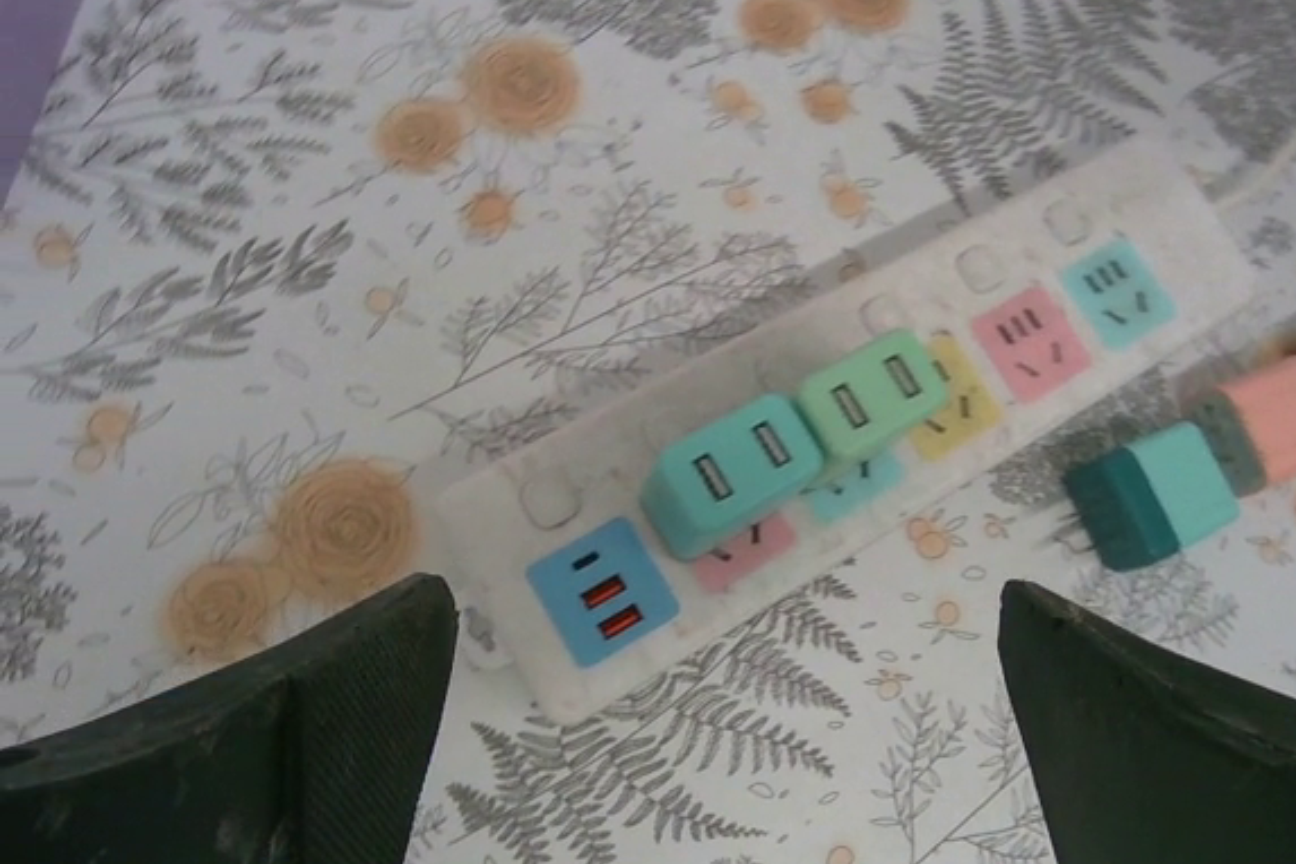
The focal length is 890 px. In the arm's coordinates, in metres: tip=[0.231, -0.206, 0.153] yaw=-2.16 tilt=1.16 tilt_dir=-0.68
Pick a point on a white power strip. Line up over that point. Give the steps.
White power strip: at (575, 480)
Where the gripper would land: (648, 654)
Offset right in the picture ~ -0.023 m
Offset up in the picture ~ 0.051 m
Picture right, in the arm's axes = (cos(yaw), sin(yaw)) = (cos(-2.16), sin(-2.16)) = (-0.556, -0.831)
Picture up, in the arm's axes = (-sin(yaw), cos(yaw)) = (0.831, -0.556)
Move = offset right * picture right + offset up * picture up = -0.023 * (-0.556, -0.831) + 0.051 * (0.831, -0.556) = (0.055, -0.009) m
Goal = tip + move = (0.231, -0.206) + (0.055, -0.009) = (0.286, -0.215) m
Length of the move = sqrt(0.055**2 + (-0.009)**2) = 0.056 m
Lined up already (within 0.02 m)? 0.056 >= 0.02, so no
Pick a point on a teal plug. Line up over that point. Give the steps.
Teal plug: at (736, 469)
Where the gripper would land: (648, 654)
Offset right in the picture ~ 0.016 m
Offset up in the picture ~ 0.043 m
Picture right, in the arm's axes = (cos(yaw), sin(yaw)) = (cos(-2.16), sin(-2.16)) = (-0.556, -0.831)
Picture up, in the arm's axes = (-sin(yaw), cos(yaw)) = (0.831, -0.556)
Move = offset right * picture right + offset up * picture up = 0.016 * (-0.556, -0.831) + 0.043 * (0.831, -0.556) = (0.027, -0.037) m
Goal = tip + move = (0.231, -0.206) + (0.027, -0.037) = (0.258, -0.243) m
Length of the move = sqrt(0.027**2 + (-0.037)**2) = 0.046 m
Lined up already (within 0.02 m)? 0.046 >= 0.02, so no
